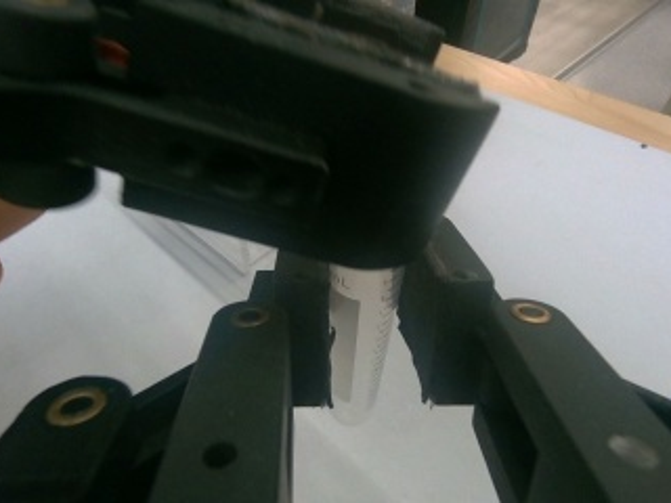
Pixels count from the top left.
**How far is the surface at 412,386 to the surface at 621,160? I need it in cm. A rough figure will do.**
It's about 23 cm.

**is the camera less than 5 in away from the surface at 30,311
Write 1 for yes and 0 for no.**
0

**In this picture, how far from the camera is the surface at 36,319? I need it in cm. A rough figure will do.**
The depth is 21 cm.

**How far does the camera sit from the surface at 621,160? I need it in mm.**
About 306 mm from the camera.

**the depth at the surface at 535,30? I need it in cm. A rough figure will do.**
The camera is 221 cm from the surface at 535,30.

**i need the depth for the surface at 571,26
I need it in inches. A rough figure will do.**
88 in from the camera.

